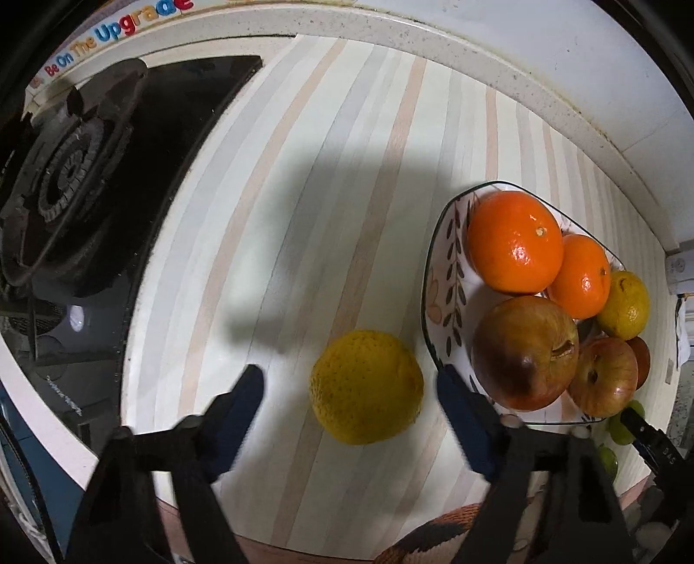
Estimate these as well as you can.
Query: How far off is the spot at <378, 351> from whoever took this picture?
A. 225 mm B. 112 mm
Result: B
Query: Please tell me the depth of the spot at <489, 280> as seen from the camera.
A. 62 mm B. 134 mm C. 29 mm D. 288 mm
Result: B
Query: For my depth test, please say which of the spot at <192, 281> and the spot at <394, 126> is the farther object.
A. the spot at <394, 126> B. the spot at <192, 281>
Result: A
Query: Looking at this photo, what's the depth of the spot at <562, 420>?
A. 525 mm B. 266 mm C. 135 mm
Result: C
Query: what depth is the spot at <434, 281> at
A. 139 mm B. 992 mm C. 515 mm D. 267 mm
Result: A
